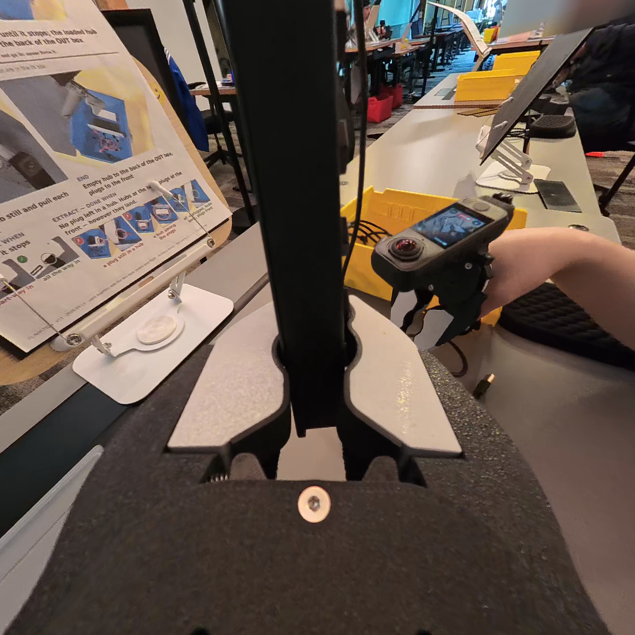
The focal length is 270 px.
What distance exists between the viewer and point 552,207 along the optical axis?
2.242ft

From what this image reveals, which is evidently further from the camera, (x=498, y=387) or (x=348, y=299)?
(x=498, y=387)

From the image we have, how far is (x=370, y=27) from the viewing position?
351.9 centimetres

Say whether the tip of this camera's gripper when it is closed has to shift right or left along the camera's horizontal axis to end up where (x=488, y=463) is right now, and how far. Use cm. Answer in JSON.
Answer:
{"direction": "right", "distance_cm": 4.0}

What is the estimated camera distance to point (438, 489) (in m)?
0.056

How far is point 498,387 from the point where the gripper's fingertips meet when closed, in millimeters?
317

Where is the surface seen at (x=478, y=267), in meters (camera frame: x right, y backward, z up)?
(0.136, -0.225, 0.042)

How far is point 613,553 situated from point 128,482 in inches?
14.90

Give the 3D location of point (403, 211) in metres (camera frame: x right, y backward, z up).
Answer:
(0.174, -0.537, 0.213)

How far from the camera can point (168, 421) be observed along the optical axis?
0.221 ft

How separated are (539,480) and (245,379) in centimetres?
34.1

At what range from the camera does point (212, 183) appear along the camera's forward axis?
0.387 meters

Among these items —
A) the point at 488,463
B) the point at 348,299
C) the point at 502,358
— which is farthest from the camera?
the point at 502,358

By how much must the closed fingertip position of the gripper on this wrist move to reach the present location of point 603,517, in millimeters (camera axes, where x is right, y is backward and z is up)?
(263, -100, -192)

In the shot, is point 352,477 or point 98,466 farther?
point 352,477

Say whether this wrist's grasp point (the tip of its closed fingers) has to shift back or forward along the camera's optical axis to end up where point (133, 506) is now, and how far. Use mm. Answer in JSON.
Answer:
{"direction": "back", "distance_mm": 92}

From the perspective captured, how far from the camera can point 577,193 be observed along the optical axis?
725 millimetres

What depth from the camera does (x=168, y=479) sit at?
0.056 metres

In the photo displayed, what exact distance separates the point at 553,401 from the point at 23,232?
0.586 m

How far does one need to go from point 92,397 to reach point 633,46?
235.4 centimetres

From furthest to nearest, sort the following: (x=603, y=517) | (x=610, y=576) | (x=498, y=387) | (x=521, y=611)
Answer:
(x=498, y=387) > (x=603, y=517) > (x=610, y=576) > (x=521, y=611)

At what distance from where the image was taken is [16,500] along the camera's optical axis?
0.294m

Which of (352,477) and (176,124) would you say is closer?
(352,477)

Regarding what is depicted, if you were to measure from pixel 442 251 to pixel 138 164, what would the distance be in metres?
0.351

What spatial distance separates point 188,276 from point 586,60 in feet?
7.248

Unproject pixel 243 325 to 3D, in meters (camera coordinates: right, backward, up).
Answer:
(-0.029, -0.104, -0.003)

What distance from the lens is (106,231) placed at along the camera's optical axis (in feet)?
0.958
